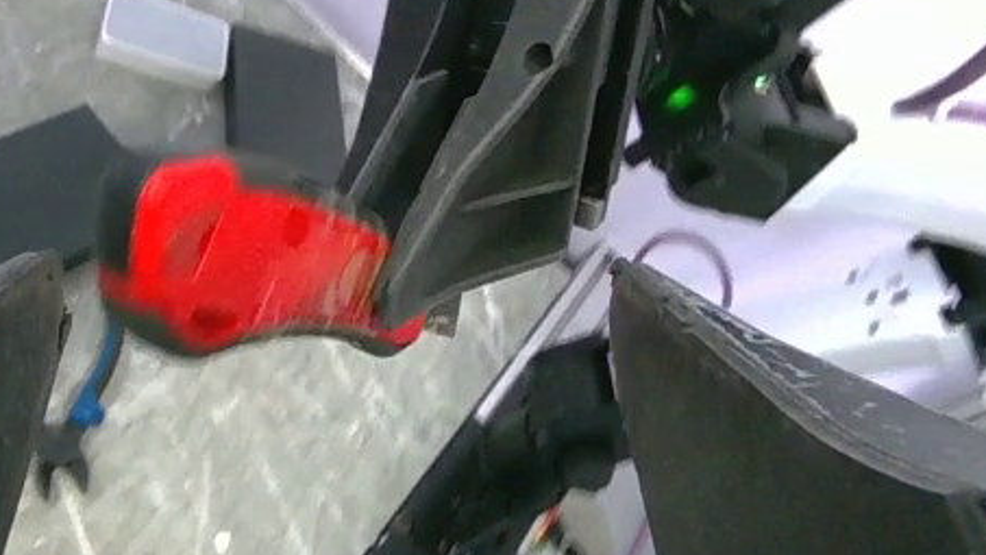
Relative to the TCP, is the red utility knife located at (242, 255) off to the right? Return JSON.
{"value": false}
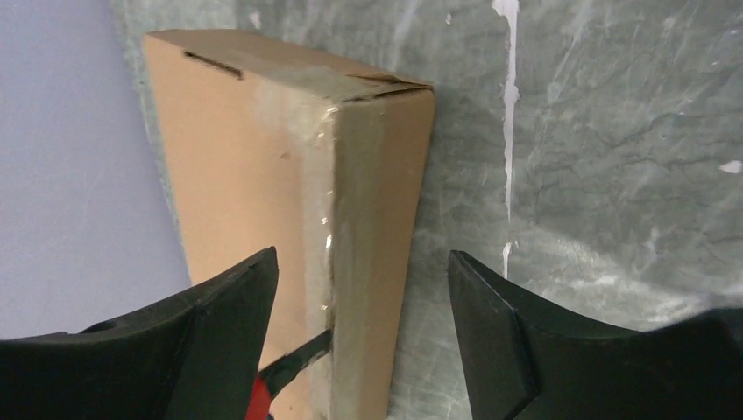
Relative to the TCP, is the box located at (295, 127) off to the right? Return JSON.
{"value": false}
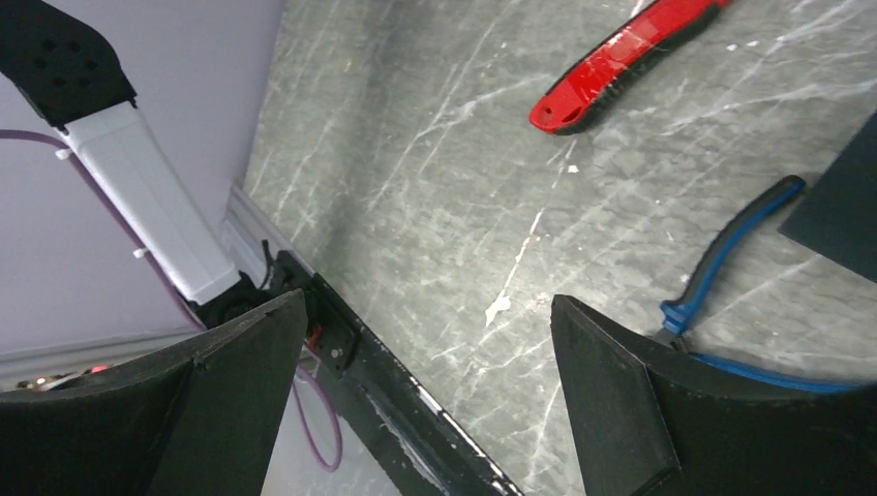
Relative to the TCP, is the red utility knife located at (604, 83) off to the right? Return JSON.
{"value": true}
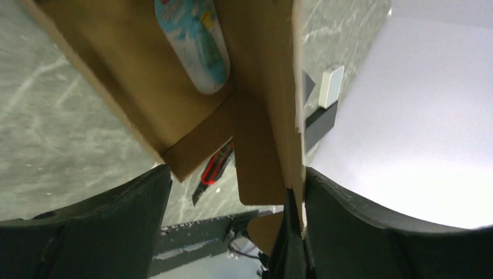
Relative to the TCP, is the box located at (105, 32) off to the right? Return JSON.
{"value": false}
